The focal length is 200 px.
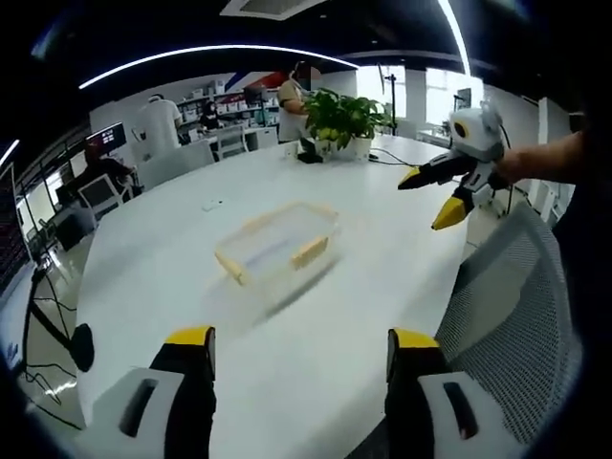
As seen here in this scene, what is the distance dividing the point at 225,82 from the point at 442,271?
6909mm

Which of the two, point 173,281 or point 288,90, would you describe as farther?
point 288,90

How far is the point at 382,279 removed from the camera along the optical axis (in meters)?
0.289

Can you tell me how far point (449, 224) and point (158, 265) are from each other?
50.1 centimetres

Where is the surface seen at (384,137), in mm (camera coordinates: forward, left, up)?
(1563, -741, 894)

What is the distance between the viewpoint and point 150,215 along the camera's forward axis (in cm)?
54.7

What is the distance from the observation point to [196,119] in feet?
14.931

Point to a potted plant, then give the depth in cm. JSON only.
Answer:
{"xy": [346, 114], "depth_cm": 69.2}

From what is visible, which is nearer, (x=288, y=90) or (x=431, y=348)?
(x=431, y=348)

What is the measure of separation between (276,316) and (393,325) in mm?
153

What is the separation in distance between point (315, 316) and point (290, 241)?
167mm

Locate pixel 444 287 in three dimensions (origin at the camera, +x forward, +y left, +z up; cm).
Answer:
(25.9, -22.6, -8.1)

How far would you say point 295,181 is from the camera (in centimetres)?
64.9

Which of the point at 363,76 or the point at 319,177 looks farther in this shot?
the point at 363,76

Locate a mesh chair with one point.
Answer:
(507, 316)

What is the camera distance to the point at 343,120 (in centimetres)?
71.4

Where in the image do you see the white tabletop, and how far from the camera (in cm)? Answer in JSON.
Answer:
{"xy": [171, 287], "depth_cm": 29.2}

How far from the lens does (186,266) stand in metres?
0.336

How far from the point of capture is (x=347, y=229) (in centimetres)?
40.4

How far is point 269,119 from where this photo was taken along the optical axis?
14.255 ft
